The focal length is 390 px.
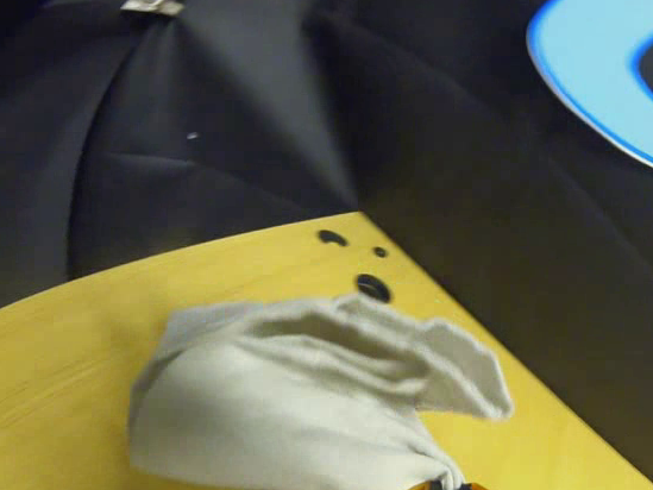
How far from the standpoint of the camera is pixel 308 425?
141 mm

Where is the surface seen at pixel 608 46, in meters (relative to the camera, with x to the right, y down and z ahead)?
(0.226, -0.233, 0.239)

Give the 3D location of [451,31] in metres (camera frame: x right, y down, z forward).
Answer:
(0.111, -0.287, 0.361)

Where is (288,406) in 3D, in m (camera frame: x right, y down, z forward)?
(-0.020, 0.074, 0.147)

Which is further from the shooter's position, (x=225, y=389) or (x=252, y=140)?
(x=252, y=140)

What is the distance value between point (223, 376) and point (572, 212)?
37.1 centimetres

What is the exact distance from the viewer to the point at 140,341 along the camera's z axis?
260mm

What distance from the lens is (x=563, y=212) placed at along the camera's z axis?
350 mm

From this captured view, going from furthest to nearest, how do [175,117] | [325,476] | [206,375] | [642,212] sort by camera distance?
[175,117] > [642,212] > [206,375] > [325,476]

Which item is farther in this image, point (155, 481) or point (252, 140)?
point (252, 140)

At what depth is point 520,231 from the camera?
1.328 ft

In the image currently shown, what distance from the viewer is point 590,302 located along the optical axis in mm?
360

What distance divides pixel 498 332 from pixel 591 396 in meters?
0.180

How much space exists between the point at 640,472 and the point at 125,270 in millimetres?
786

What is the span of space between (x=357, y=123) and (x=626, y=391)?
0.580m

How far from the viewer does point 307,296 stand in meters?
0.411

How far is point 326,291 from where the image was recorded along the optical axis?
431mm

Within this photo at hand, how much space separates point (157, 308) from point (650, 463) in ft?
2.338

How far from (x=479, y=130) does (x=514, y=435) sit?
16.18 inches

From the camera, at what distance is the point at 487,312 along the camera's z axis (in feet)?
1.629

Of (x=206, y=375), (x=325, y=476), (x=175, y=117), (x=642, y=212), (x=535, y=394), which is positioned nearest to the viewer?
(x=325, y=476)

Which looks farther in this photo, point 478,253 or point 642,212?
point 478,253

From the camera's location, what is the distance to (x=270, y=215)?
70.6 cm
